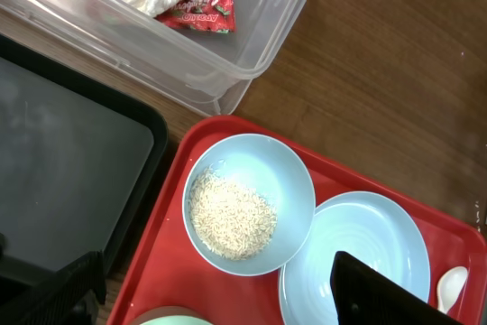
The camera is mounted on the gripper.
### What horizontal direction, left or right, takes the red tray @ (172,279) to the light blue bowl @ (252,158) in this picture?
Right.

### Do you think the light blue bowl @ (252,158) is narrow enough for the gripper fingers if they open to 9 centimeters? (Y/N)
N.

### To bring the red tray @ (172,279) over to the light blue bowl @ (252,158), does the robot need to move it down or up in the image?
Up.

